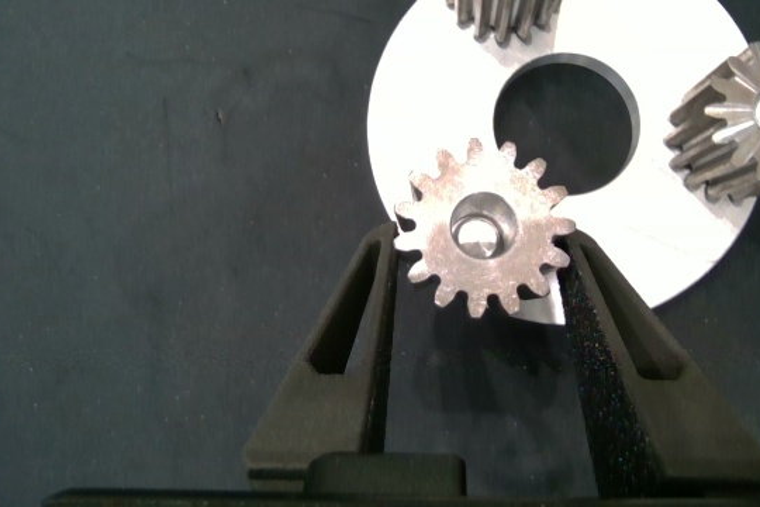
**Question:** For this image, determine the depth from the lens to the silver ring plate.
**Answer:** 16.8 centimetres

